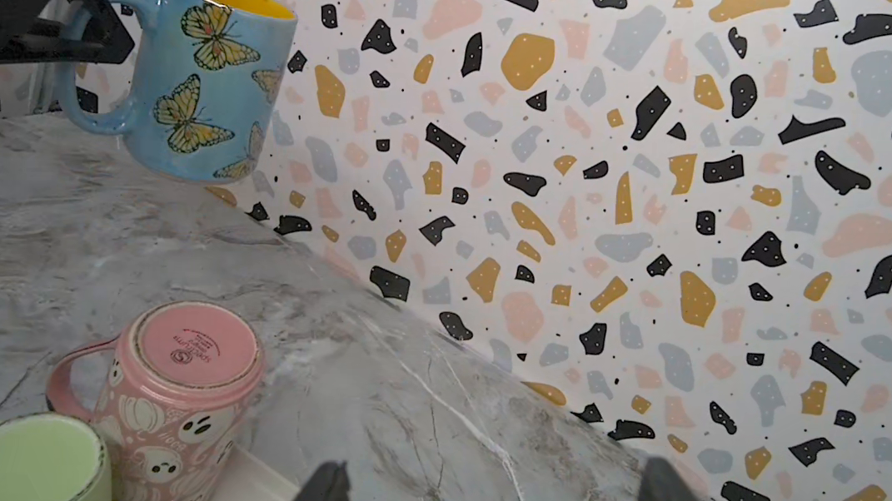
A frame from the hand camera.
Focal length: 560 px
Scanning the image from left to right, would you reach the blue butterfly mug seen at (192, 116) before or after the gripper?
before
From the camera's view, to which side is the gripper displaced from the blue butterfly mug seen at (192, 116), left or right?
right
